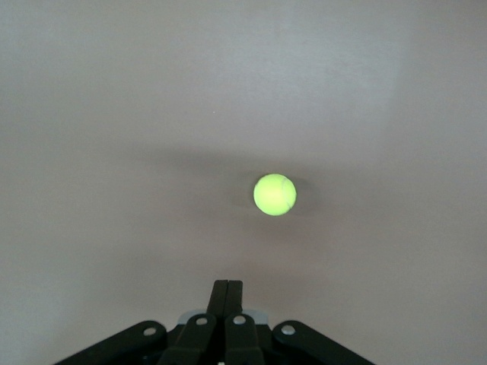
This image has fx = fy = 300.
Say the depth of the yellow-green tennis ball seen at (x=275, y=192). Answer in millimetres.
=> Its depth is about 442 millimetres.
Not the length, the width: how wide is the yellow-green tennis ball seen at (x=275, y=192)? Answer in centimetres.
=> About 6.4 centimetres across.
